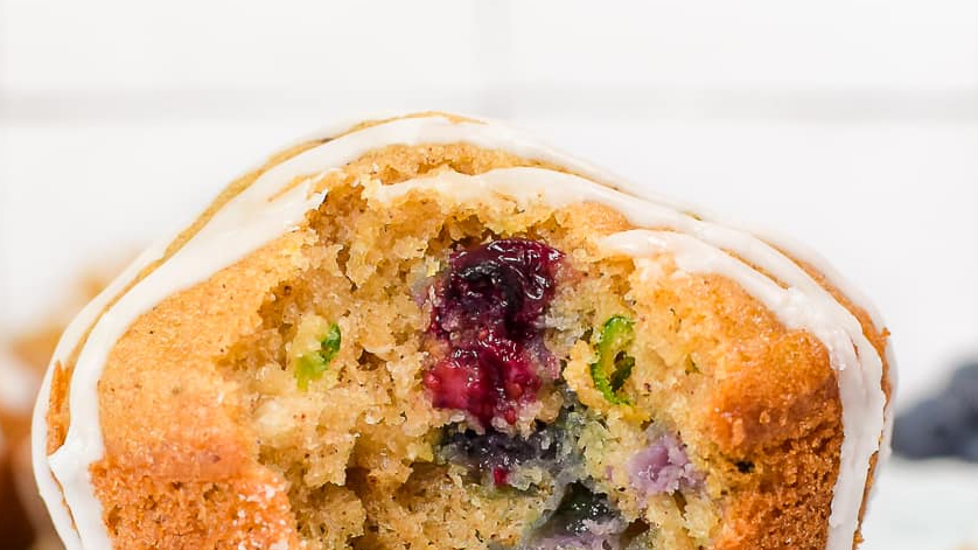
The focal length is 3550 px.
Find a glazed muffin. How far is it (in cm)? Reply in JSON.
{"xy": [460, 437], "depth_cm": 31.0}
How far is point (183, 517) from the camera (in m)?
0.301
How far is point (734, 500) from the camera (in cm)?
30.1
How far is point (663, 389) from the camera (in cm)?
30.2
